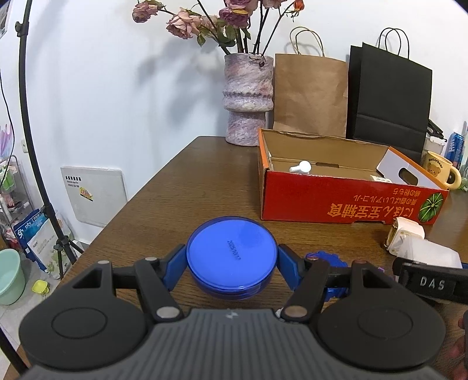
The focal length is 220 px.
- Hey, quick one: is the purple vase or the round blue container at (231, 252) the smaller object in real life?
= round blue container
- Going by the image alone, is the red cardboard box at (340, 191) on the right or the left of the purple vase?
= right
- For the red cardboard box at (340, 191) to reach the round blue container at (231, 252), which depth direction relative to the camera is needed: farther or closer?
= closer
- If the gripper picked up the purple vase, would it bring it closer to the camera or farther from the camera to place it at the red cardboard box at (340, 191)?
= closer
